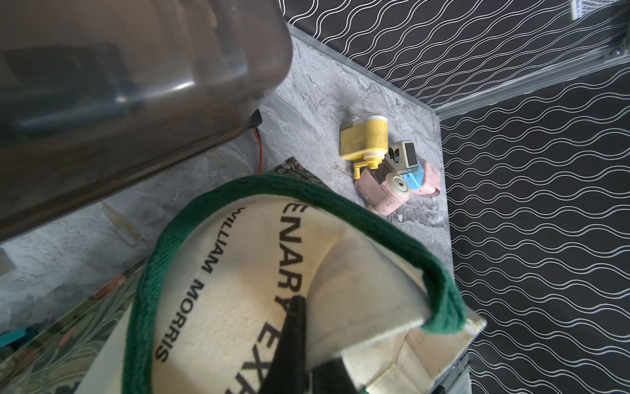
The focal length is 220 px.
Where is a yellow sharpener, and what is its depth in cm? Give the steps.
Pixel: (364, 145)
Opposite edges: (340, 147), (387, 146)
Size in pixels = √((387 - 340)² + (147 - 146)²) = 47 px
Physical size ≈ 8.7 cm
Depth = focal length · physical size / size in pixels = 220 · 8.7 / 47 = 40.7 cm
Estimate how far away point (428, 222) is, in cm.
63.7
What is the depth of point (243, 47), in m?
0.087
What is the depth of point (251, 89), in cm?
9.7
